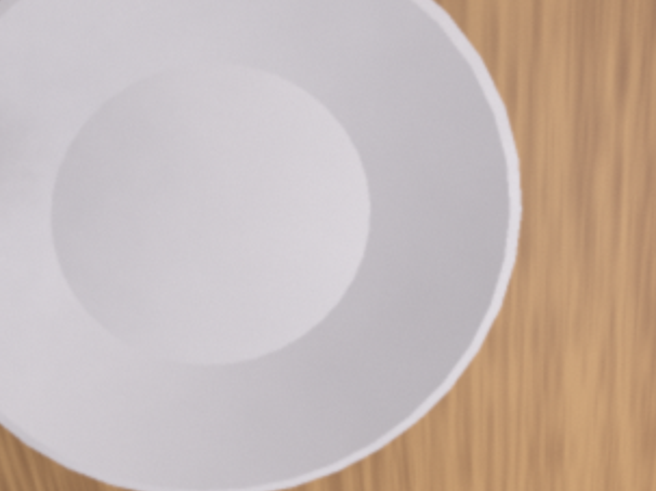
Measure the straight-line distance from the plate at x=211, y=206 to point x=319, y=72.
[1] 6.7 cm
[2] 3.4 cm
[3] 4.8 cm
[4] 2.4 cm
[3]
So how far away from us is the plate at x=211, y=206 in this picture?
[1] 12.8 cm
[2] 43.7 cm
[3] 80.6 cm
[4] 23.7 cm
[4]
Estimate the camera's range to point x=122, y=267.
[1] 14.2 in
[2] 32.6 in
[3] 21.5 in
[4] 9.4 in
[4]
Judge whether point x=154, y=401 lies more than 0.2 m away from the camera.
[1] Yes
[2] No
[1]
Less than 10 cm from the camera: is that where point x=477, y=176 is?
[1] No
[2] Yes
[1]
